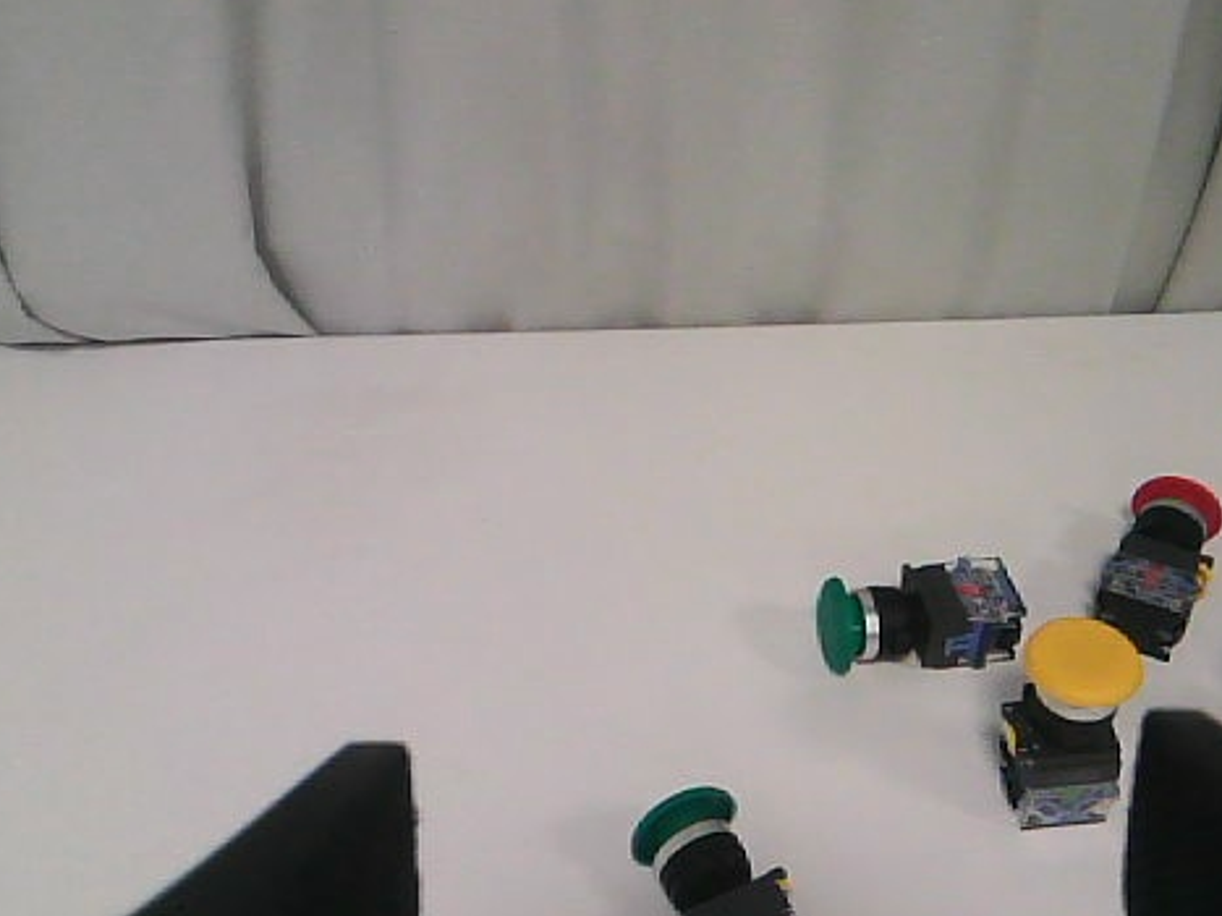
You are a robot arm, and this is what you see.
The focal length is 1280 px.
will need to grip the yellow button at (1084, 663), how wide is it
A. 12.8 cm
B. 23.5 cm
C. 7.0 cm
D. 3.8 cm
D
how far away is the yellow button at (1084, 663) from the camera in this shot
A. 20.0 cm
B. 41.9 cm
B
